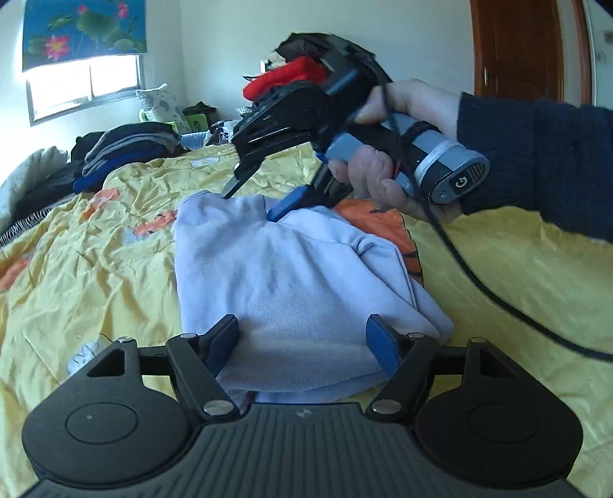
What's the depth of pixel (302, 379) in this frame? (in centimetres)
13 centimetres from the camera.
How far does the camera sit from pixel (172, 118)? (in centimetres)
184 centimetres or so.
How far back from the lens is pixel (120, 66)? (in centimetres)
About 161 centimetres from the camera.
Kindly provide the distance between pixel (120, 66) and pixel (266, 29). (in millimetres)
Looks like 1278 millimetres.
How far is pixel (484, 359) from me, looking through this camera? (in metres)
It's roughly 0.08 metres from the lens.
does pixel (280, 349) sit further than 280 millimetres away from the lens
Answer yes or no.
no
